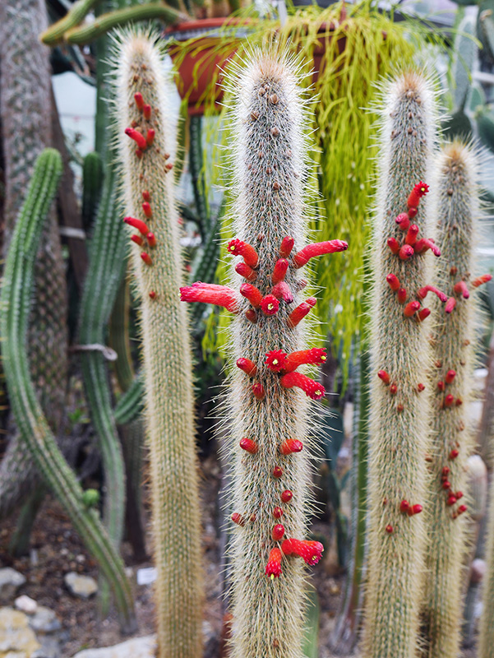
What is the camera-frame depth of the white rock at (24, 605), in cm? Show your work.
Edges: (15, 599), (37, 610)
True span across the line of sight ≈ 8.1 cm
Span in the image = √((37 - 15)² + (610 - 599)²) = 25 px
Focal length ≈ 520 px
Depth = focal length · true span / span in the image = 520 · 8.1 / 25 = 168.5 cm
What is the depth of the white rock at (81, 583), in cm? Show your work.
Edges: (64, 580), (97, 591)
True span across the line of sight ≈ 12.9 cm
Span in the image = √((97 - 64)² + (591 - 580)²) = 35 px
Depth = focal length · true span / span in the image = 520 · 12.9 / 35 = 191.7 cm
